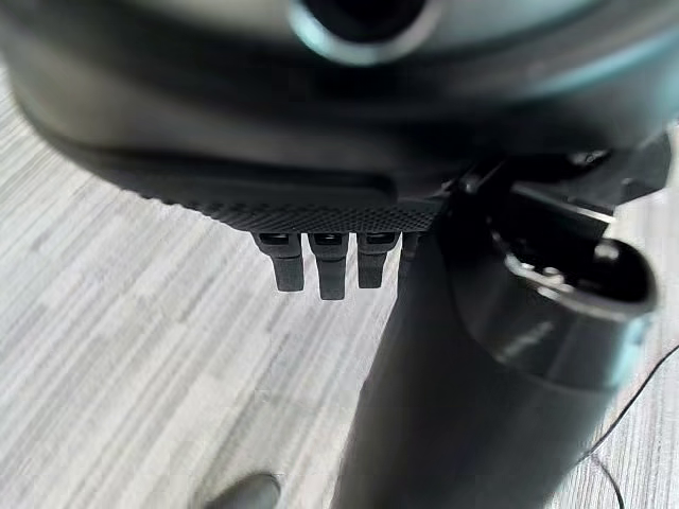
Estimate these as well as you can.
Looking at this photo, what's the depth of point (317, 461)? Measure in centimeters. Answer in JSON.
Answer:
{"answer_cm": 53.8}
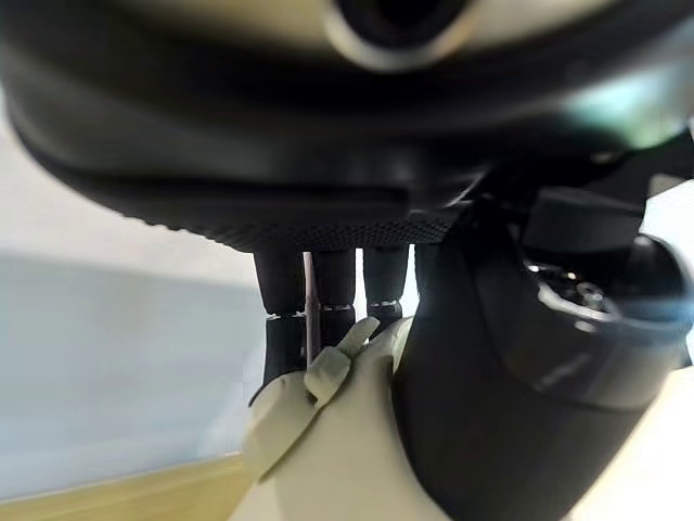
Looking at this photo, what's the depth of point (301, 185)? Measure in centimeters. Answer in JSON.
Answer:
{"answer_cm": 6.0}
